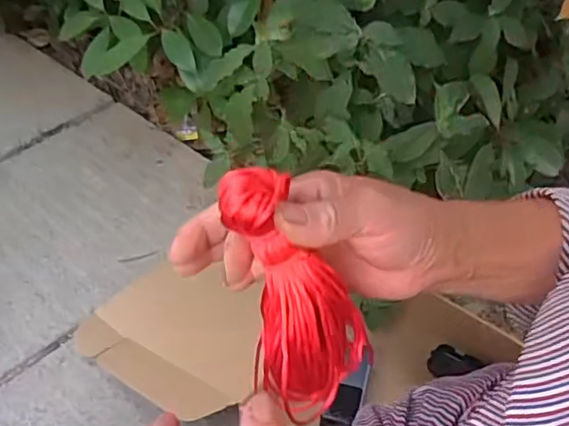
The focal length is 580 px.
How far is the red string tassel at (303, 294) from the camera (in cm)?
30.5
